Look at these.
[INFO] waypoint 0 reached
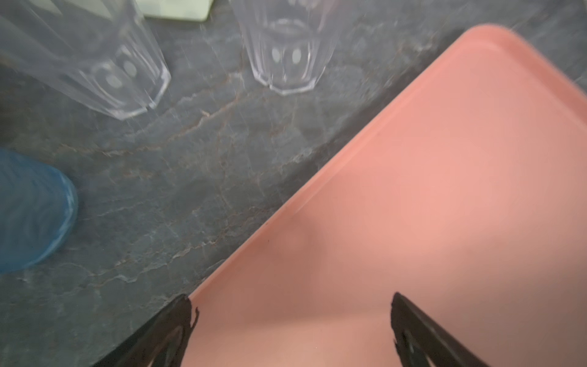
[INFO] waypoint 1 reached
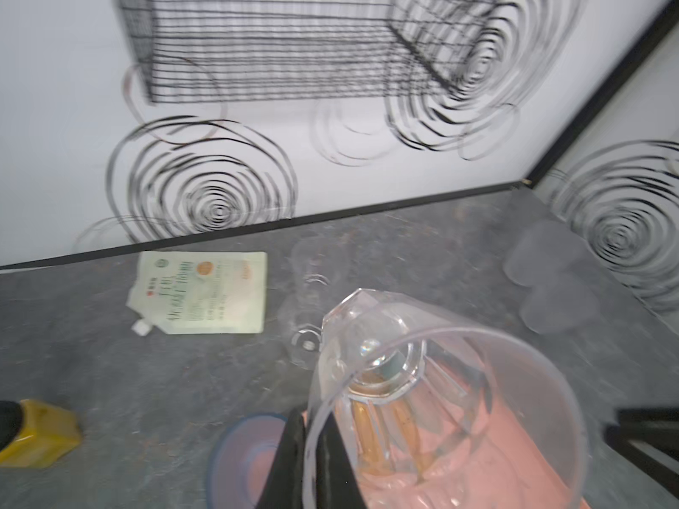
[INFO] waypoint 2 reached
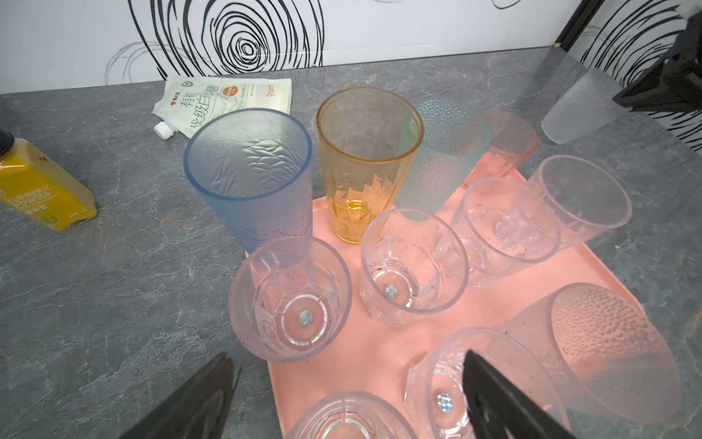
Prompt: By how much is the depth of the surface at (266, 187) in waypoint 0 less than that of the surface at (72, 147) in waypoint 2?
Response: 0.20 metres

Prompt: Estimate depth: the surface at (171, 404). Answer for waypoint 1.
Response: around 0.35 metres

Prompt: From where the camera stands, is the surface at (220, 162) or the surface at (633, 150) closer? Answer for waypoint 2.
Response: the surface at (220, 162)

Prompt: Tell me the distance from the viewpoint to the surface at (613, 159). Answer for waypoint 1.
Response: around 0.64 metres

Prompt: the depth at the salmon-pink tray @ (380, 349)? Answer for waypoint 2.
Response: around 0.24 metres

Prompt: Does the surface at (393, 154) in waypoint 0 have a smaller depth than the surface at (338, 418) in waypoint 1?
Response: no

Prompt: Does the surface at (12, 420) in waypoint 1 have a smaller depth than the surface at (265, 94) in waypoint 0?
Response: no

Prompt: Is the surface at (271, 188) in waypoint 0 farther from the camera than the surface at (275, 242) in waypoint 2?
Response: no

